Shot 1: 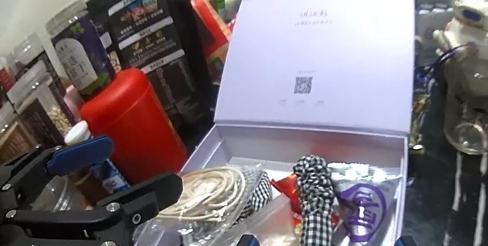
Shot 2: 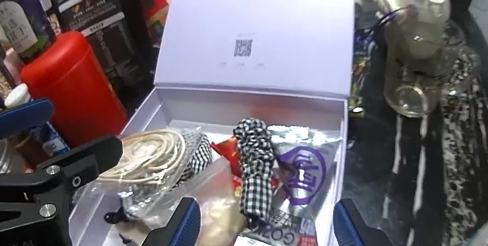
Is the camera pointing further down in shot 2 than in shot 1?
yes

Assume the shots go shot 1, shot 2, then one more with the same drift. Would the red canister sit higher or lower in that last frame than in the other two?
higher

